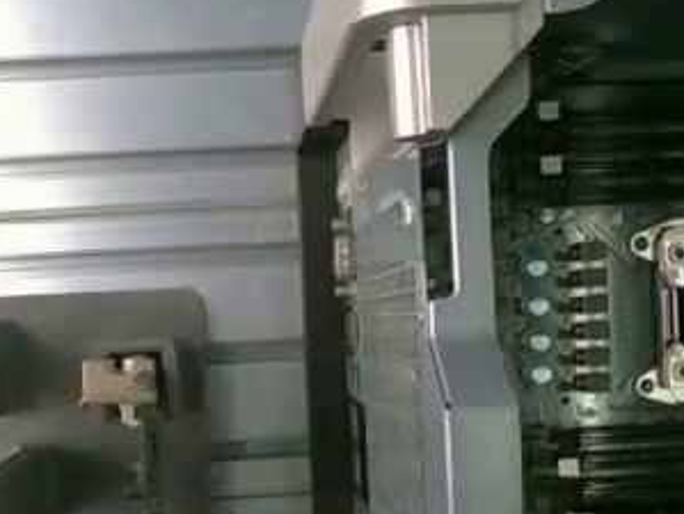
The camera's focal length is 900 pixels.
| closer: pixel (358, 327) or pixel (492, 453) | pixel (492, 453) |
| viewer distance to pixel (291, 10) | 38 centimetres |
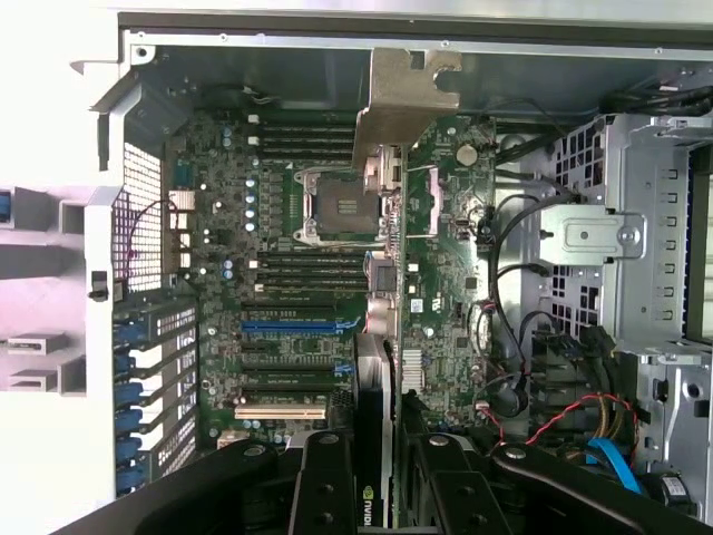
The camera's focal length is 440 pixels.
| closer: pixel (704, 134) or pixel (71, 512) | pixel (704, 134) |
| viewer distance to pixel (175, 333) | 36 centimetres |
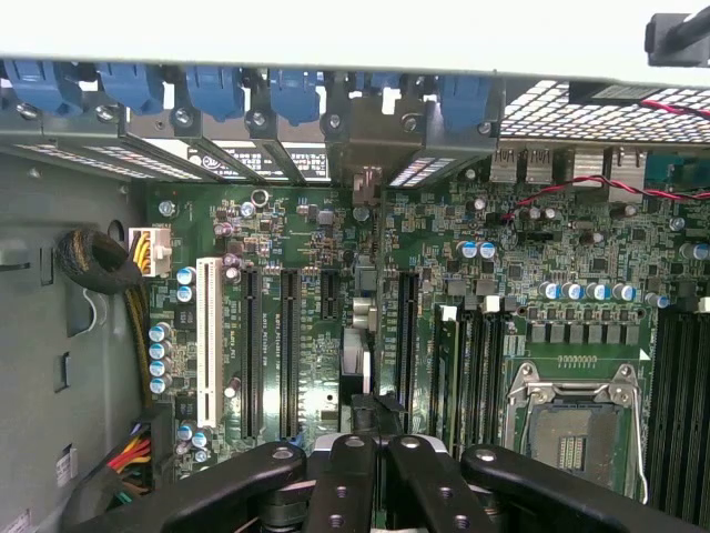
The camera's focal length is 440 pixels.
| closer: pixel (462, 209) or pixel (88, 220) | pixel (88, 220) |
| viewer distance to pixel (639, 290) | 24 centimetres |
